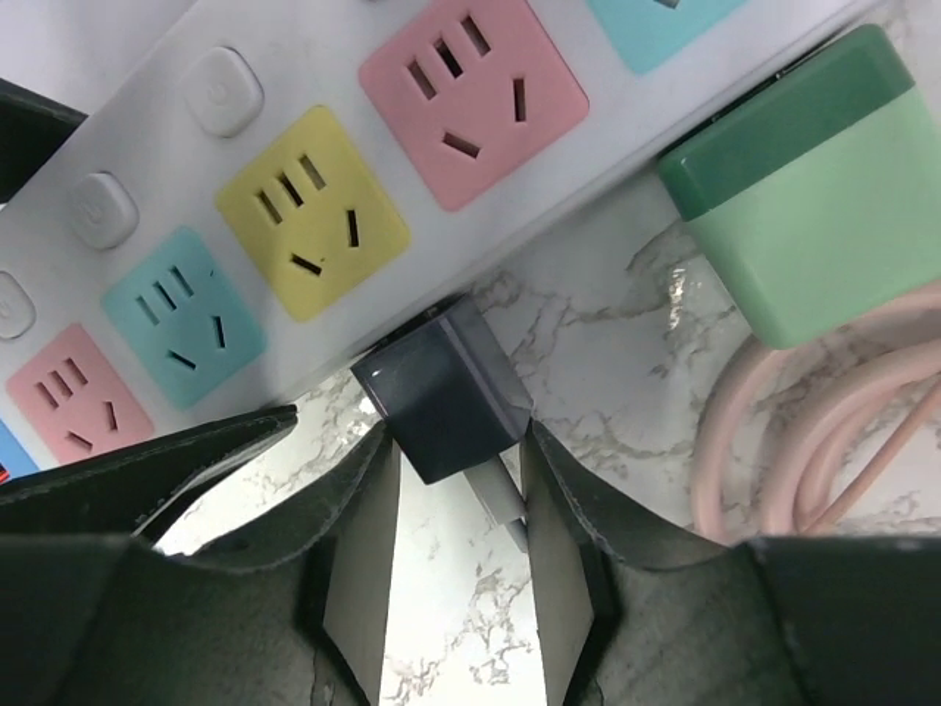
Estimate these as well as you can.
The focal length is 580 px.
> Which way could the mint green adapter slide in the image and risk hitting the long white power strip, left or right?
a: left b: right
a: left
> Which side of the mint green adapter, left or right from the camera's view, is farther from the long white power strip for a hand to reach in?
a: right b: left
a: right
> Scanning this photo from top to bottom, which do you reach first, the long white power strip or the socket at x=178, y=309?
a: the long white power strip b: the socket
a: the long white power strip
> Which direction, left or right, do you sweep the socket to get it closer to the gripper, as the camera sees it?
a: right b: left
a: right
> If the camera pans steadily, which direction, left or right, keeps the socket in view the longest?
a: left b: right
a: left
